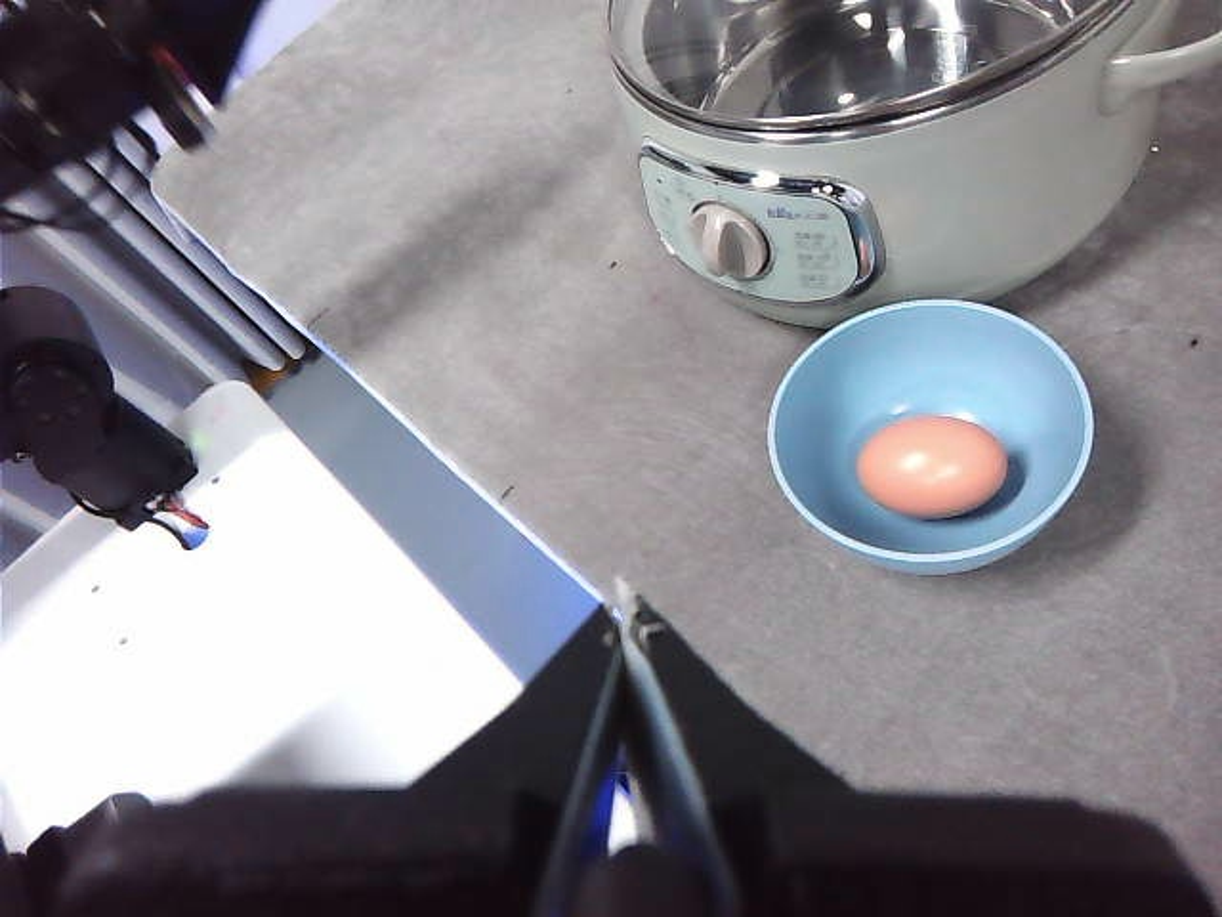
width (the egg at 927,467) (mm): 56
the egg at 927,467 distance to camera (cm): 34.9
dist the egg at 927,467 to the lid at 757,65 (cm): 25.3
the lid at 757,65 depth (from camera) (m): 0.469
